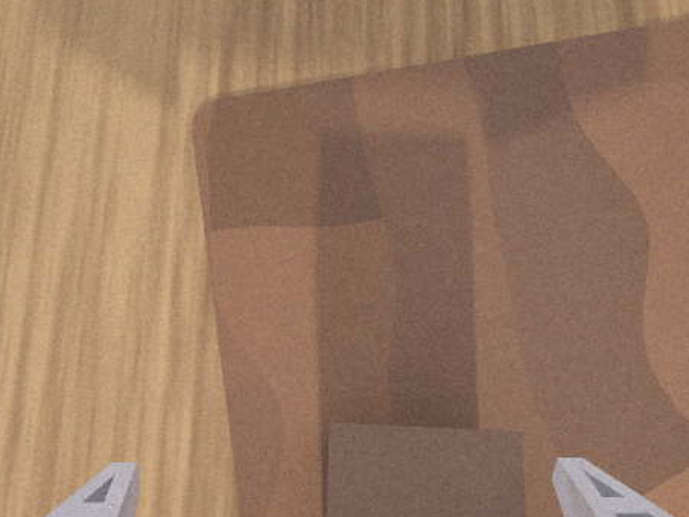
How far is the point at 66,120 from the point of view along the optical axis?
18.0cm

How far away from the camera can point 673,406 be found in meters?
0.161

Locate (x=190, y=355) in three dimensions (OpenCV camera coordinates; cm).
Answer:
(-4.0, 2.5, 16.3)

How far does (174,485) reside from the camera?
154 mm

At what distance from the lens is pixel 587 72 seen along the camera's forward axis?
7.31 inches

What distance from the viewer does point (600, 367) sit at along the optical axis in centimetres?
16.3

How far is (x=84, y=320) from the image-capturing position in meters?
0.164

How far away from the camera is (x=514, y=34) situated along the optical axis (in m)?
0.190

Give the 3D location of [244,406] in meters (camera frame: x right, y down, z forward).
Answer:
(-0.026, 0.037, 0.159)

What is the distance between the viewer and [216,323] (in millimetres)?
164

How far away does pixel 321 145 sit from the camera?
178mm
